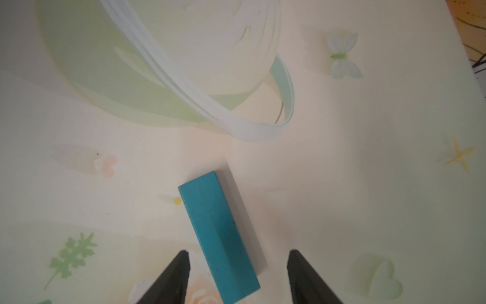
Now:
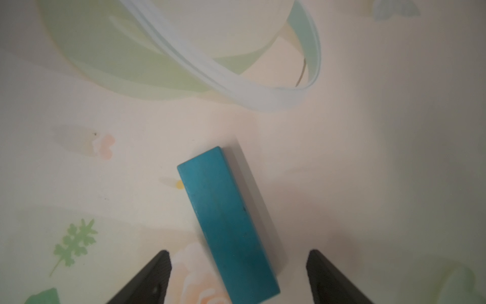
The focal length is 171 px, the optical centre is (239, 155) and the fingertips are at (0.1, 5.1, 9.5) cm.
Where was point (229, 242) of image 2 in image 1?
[221, 250]
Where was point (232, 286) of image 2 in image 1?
[222, 285]
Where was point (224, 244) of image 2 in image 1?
[216, 251]
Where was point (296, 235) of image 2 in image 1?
[275, 241]
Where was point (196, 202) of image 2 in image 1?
[193, 217]
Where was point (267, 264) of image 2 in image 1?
[251, 266]
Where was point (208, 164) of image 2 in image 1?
[205, 185]
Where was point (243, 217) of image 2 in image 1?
[233, 229]
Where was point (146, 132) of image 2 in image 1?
[147, 154]
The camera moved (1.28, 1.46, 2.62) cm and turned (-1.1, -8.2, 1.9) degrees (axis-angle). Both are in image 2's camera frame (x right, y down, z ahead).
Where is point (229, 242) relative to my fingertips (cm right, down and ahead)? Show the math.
Same point in image 1: (221, 250)
Lens distortion: small, but non-square pixels can throw off triangulation
Depth ≈ 10.5 cm
Right of the camera ≈ -0.6 cm
Down from the camera ≈ 5.0 cm
Offset = (right, down, depth) - fingertips = (-0.6, 5.0, 10.5) - (0.1, 5.1, 9.5) = (-0.7, -0.1, 1.0) cm
Is that point where the fingertips would close? maybe
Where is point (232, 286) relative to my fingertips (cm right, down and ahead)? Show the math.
Same point in image 1: (222, 285)
Lens distortion: small
Without the rotation = (222, 285) rotated by (1.1, 8.2, -1.9) degrees = (251, 280)
Disparity in x = 251 - 232 = 19 px
Pixels from centre = 251 - 239 = 12 px
Depth = (focal length × move right - pixels from centre × move ahead) / disparity = (171 × 1.28 - 12 × 2.62) / 19 = (218.88 - 31.44) / 19 = 187.44 / 19 = 9.9 cm
Right of the camera ≈ -0.4 cm
Down from the camera ≈ 7.1 cm
Offset = (right, down, depth) - fingertips = (-0.4, 7.1, 9.9) - (0.1, 5.1, 9.5) = (-0.5, 2.0, 0.4) cm
Is that point where the fingertips would close? no
